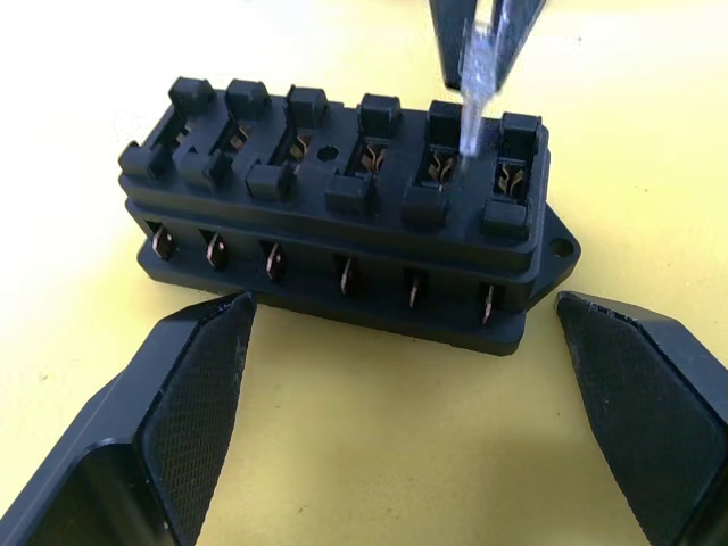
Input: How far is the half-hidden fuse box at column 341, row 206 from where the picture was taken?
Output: 8.2 cm
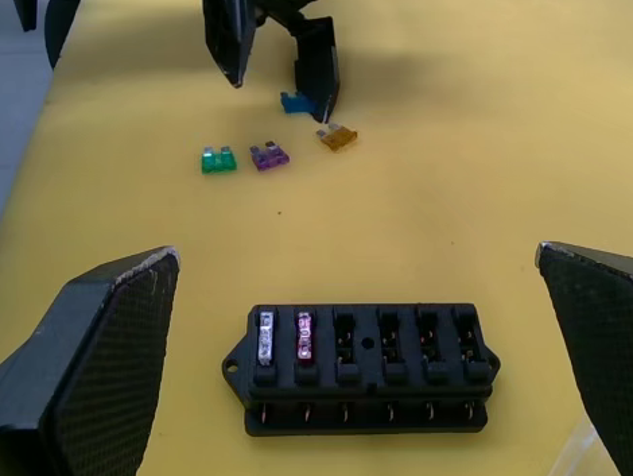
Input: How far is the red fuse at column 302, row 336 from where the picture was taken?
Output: 21.1 cm
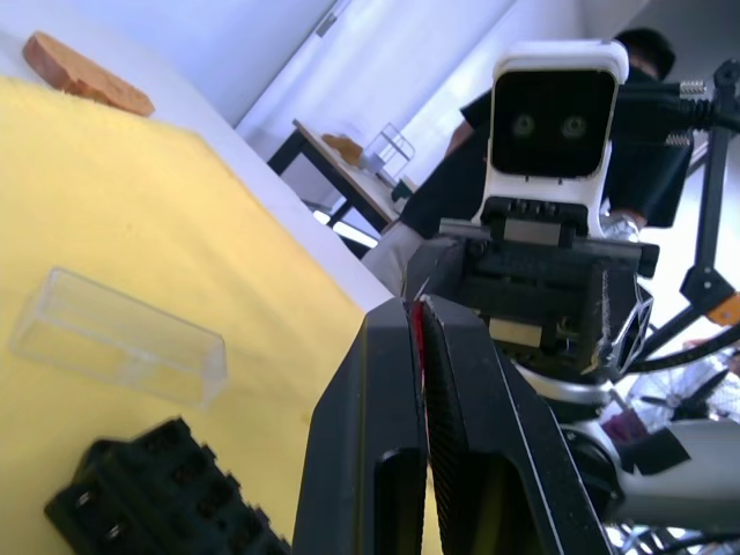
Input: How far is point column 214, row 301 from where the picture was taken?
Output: 31.9 cm
